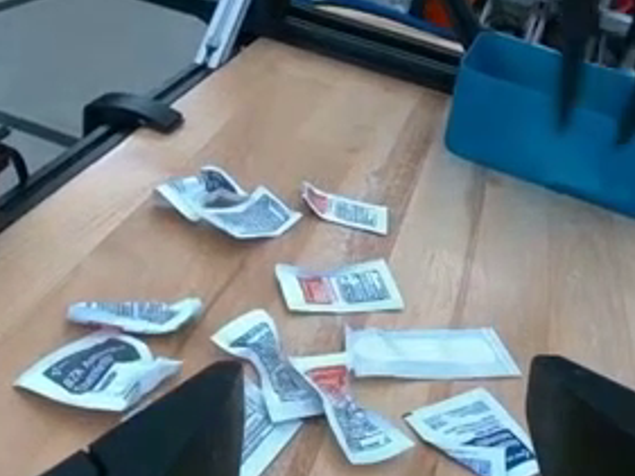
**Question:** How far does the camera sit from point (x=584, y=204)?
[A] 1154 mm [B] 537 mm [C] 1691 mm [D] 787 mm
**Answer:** [B] 537 mm

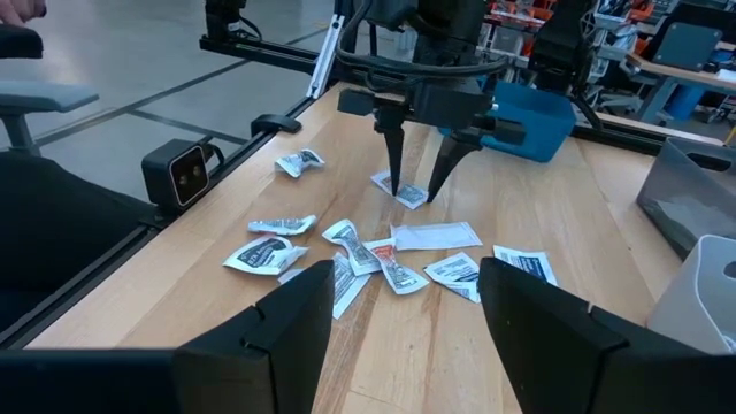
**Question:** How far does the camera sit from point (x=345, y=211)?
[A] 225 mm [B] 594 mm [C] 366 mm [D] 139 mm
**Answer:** [C] 366 mm

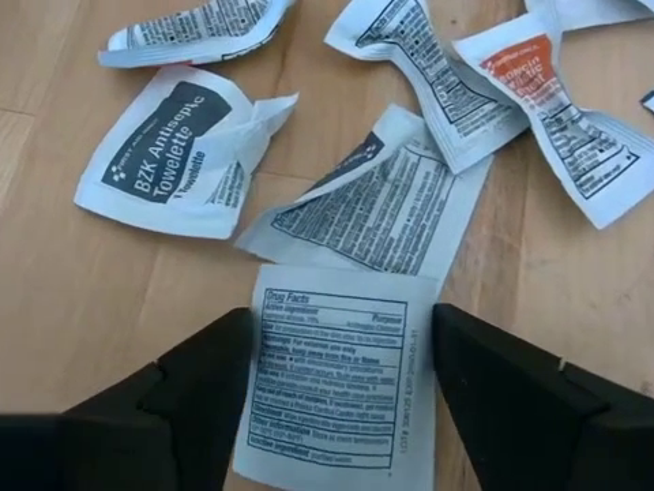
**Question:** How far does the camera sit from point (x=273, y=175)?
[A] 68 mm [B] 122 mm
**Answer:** [B] 122 mm

